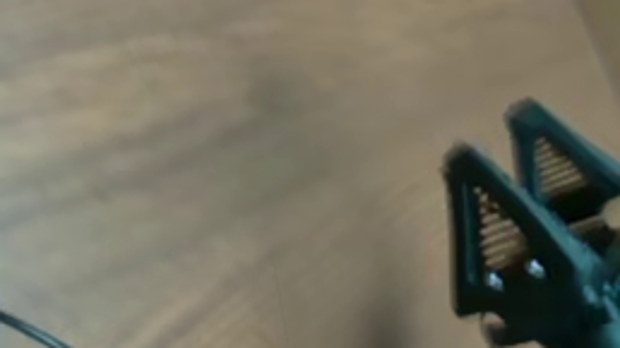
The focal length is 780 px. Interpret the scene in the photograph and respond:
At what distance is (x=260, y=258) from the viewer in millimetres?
526

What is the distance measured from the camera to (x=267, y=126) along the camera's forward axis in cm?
56.4

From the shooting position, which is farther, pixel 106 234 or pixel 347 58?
pixel 347 58

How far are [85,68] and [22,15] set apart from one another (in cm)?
4.7

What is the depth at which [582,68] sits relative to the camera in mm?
912

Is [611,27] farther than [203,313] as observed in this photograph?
Yes

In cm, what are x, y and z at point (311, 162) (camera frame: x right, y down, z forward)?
(0.0, -0.8, 58.3)

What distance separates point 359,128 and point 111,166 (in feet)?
0.744

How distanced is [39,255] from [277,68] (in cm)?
24.0

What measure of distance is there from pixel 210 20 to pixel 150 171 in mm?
131

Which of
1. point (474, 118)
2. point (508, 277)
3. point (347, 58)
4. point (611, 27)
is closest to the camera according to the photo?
point (508, 277)

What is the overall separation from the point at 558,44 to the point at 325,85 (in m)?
0.386

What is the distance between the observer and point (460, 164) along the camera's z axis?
0.375 meters

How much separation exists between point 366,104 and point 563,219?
0.741ft

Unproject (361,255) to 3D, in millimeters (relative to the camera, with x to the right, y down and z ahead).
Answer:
(38, 62, 591)

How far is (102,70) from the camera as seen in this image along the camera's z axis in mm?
486

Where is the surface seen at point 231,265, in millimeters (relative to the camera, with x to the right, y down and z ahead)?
(-52, 60, 509)

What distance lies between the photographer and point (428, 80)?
0.709 m

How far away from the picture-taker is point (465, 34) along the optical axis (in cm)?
76.8

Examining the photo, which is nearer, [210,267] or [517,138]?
[517,138]

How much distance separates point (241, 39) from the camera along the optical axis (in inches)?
22.51

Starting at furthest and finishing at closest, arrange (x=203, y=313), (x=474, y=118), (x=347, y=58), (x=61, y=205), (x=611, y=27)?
1. (x=611, y=27)
2. (x=474, y=118)
3. (x=347, y=58)
4. (x=203, y=313)
5. (x=61, y=205)

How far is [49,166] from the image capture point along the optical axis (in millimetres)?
443
